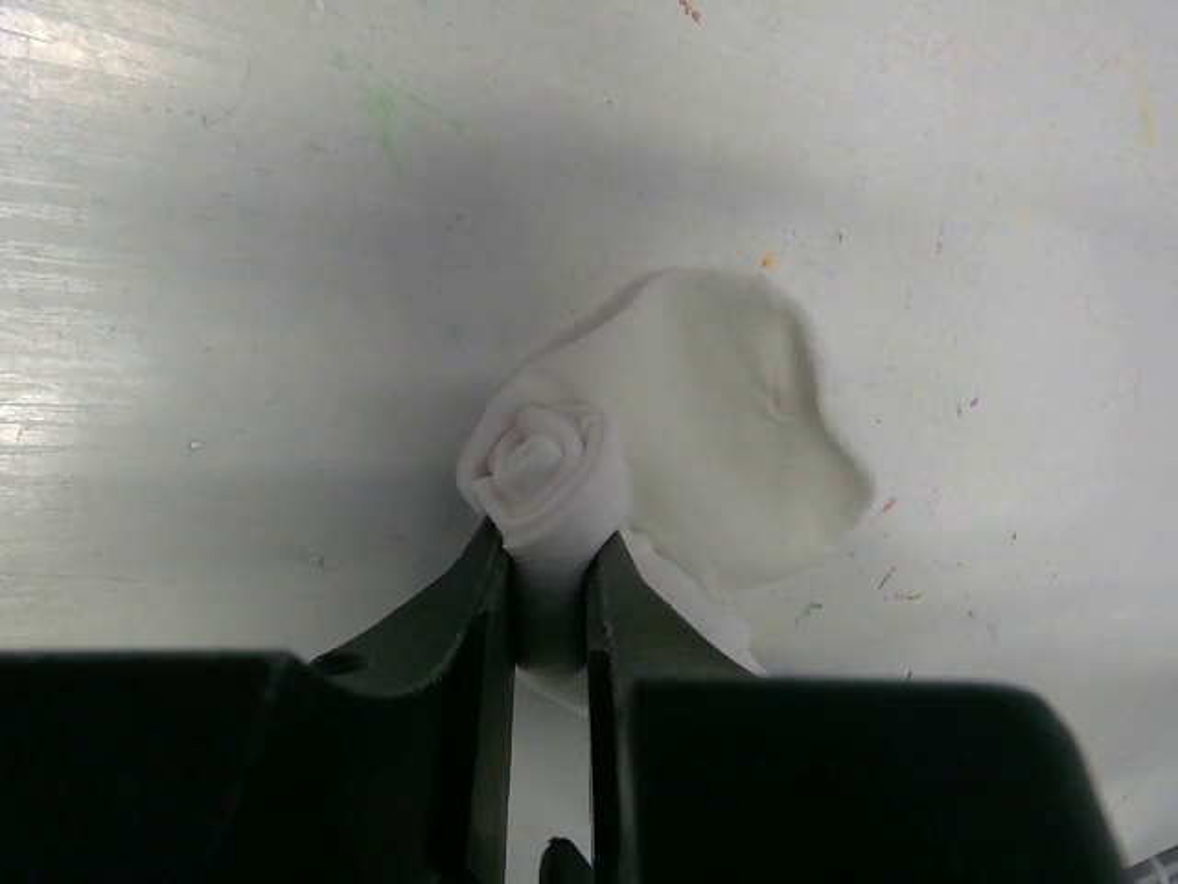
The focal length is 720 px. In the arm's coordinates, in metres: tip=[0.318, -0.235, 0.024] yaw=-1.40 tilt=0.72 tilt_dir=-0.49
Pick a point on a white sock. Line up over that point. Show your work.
White sock: pixel (700, 424)
Where the gripper would land: (527, 504)
Offset right in the image ≈ 0.046 m
Offset up in the image ≈ 0.013 m
Image right, in the arm's axes = (cos(yaw), sin(yaw)) = (cos(-1.40), sin(-1.40)) = (0.170, -0.985)
Image up, in the arm's axes = (-sin(yaw), cos(yaw)) = (0.985, 0.170)
Move = offset right × image right + offset up × image up = 0.046 × (0.170, -0.985) + 0.013 × (0.985, 0.170) = (0.021, -0.043) m
Target = tip + move = (0.318, -0.235) + (0.021, -0.043) = (0.339, -0.278) m
Length of the move = √(0.021² + (-0.043)²) = 0.048 m
Lined up to begin with (within 0.02 m)? 0.048 ≥ 0.02, so no
